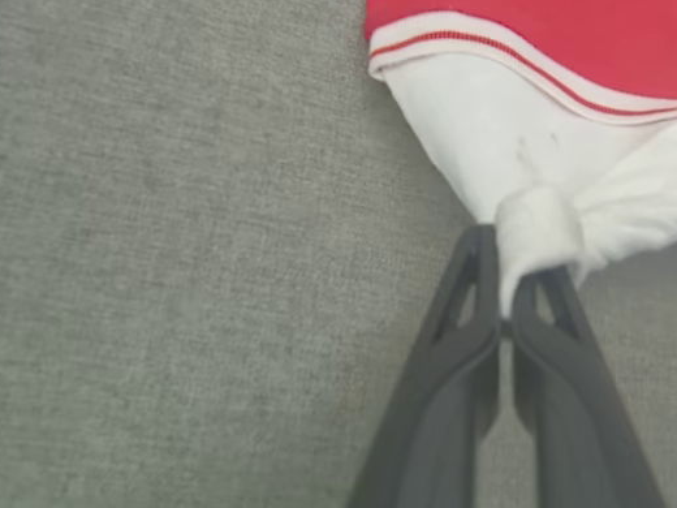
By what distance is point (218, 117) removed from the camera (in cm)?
18.1

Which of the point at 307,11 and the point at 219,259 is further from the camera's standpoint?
the point at 307,11

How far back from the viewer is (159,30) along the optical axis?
18.9cm

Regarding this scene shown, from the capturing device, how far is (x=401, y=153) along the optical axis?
0.186 m

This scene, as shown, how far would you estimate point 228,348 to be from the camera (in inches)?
6.44

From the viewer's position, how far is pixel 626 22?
0.681 ft

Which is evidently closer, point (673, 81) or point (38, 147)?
point (38, 147)

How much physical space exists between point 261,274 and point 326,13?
85 mm

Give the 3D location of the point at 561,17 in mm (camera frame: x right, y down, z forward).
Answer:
(74, -81, 204)

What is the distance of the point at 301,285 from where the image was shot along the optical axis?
170 mm

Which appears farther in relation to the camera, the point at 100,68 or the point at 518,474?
the point at 100,68

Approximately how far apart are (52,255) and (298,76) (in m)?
0.075

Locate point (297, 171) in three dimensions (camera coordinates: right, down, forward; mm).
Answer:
(-10, -22, 179)

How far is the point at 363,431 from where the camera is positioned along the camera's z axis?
163mm

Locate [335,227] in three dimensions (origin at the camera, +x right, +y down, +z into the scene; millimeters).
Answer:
(0, -7, 176)

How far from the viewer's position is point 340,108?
0.188 meters

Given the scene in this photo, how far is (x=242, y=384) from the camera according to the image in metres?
0.162

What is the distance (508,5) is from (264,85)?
8.3 centimetres

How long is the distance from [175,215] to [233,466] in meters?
0.061

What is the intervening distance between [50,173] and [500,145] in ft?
0.353

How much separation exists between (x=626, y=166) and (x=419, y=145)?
6.1 cm
